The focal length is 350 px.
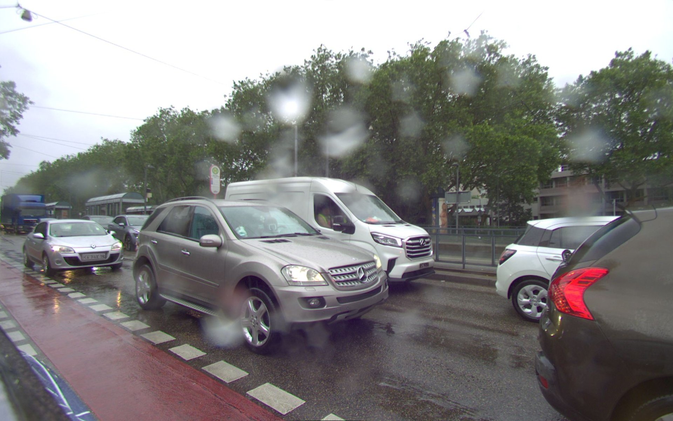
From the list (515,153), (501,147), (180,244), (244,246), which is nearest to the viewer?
(244,246)

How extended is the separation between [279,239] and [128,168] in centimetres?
6472

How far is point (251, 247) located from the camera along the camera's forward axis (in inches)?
158

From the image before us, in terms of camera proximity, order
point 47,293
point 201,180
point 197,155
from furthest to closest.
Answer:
point 201,180, point 197,155, point 47,293

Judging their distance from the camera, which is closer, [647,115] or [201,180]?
[647,115]

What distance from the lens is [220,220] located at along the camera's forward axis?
4578mm

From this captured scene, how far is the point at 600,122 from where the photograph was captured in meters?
41.8

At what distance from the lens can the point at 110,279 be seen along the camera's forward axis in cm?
874

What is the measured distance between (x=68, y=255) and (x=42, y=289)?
1.68 metres

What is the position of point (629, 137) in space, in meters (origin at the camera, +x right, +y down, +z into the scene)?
(34.18, -8.03, 40.11)

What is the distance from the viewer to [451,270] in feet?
28.5

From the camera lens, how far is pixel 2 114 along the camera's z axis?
33612mm

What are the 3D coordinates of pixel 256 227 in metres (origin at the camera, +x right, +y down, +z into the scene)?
(-1.30, 0.31, 6.03)

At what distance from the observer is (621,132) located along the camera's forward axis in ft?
130

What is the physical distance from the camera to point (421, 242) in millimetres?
6854

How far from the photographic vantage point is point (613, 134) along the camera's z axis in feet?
128

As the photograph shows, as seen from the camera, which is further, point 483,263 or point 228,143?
point 228,143

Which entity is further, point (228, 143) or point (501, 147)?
point (228, 143)

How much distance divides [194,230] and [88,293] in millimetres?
6335

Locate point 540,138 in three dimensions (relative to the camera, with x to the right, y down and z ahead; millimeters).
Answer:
(18457, -6097, 30885)

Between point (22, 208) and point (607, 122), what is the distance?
63.1 metres

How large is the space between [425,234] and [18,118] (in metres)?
42.4

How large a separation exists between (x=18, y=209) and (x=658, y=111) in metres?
64.6
